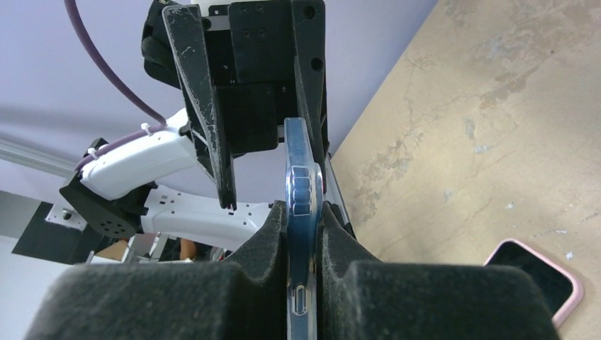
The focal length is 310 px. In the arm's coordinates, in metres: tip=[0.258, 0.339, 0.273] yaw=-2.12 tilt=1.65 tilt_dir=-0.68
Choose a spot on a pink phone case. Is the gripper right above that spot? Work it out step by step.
Pink phone case: pixel (575, 299)
Spot straight below the gripper: (594, 316)
Error right in the picture ≈ -0.001 m
Error up in the picture ≈ 0.012 m
Picture right, in the arm's axes = (cos(yaw), sin(yaw)) = (cos(-2.12), sin(-2.12)) = (-0.522, -0.853)
Picture up, in the arm's axes = (-sin(yaw), cos(yaw)) = (0.853, -0.522)
Move = error right * picture right + error up * picture up = -0.001 * (-0.522, -0.853) + 0.012 * (0.853, -0.522) = (0.011, -0.005) m
Target = tip + move = (0.258, 0.339) + (0.011, -0.005) = (0.269, 0.334) m
Length of the move = sqrt(0.011^2 + (-0.005)^2) = 0.012 m
Lined up (within 0.02 m)? 0.012 < 0.02, so yes
